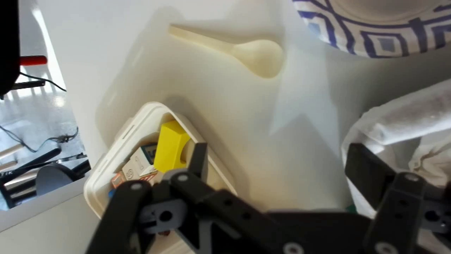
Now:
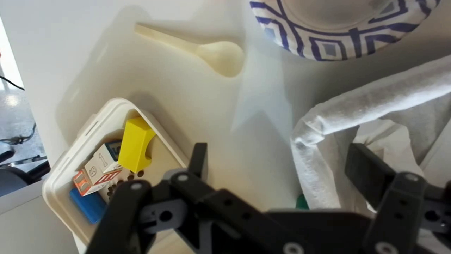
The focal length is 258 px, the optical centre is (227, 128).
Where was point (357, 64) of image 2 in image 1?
[421, 60]
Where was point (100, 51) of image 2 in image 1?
[136, 55]
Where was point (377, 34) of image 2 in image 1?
[446, 24]
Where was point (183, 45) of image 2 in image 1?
[218, 45]
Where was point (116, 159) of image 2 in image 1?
[152, 163]
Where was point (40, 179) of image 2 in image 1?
[83, 176]
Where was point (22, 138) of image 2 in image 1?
[68, 137]
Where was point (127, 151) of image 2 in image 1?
[162, 154]
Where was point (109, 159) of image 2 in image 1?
[145, 162]
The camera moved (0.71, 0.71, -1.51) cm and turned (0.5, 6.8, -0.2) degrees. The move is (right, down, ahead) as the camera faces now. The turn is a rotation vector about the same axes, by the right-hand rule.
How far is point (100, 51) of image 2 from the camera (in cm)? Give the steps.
Same point in image 1: (136, 55)
Lens distortion: small
With the camera's turn undone = (136, 55) rotated by (-0.5, -6.8, 0.2) degrees = (100, 53)
Disparity in y = 53 − 51 = 2 px, too small to triangulate
Estimated depth ≈ 33.8 cm
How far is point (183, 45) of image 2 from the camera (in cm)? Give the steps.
Same point in image 1: (218, 45)
Lens distortion: small
With the camera's turn undone = (218, 45) rotated by (-0.5, -6.8, 0.2) degrees = (187, 46)
Disparity in x = 187 − 183 = 4 px, too small to triangulate
Estimated depth ≈ 28.6 cm
